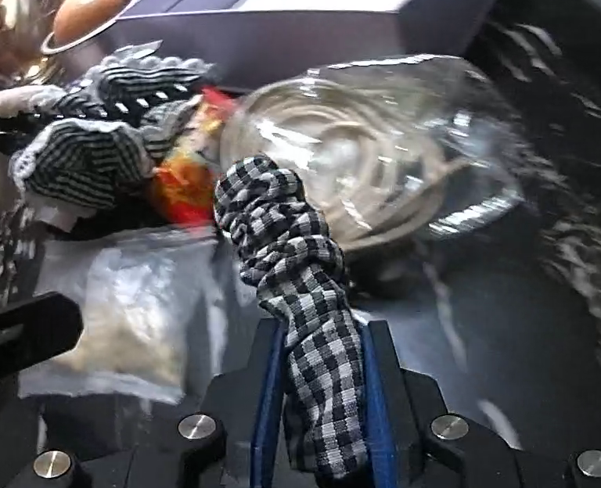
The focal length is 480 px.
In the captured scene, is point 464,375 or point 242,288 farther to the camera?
point 242,288

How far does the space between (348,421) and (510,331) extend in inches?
2.94

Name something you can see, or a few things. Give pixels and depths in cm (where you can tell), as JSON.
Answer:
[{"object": "cord bag", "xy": [380, 148]}, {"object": "checked scrunchie", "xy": [290, 235], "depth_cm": 13.1}]

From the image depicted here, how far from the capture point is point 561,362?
0.134 metres

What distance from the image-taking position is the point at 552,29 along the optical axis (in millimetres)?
229

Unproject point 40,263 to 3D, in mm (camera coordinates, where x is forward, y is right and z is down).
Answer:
(253, -152, 14)

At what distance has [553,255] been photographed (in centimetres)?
15.7

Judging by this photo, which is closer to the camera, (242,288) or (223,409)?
(223,409)

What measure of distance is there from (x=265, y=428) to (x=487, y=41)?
0.797 ft

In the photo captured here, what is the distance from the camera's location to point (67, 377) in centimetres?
19.6

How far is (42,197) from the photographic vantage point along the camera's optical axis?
0.192 meters

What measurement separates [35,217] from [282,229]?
22.9 cm

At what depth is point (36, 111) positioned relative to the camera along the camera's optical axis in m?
0.197

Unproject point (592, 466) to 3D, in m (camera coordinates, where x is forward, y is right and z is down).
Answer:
(0.060, 0.045, 0.036)

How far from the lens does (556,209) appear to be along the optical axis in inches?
6.54

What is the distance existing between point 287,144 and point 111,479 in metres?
0.138

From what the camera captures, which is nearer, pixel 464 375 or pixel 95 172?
pixel 464 375

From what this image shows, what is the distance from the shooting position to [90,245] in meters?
0.245
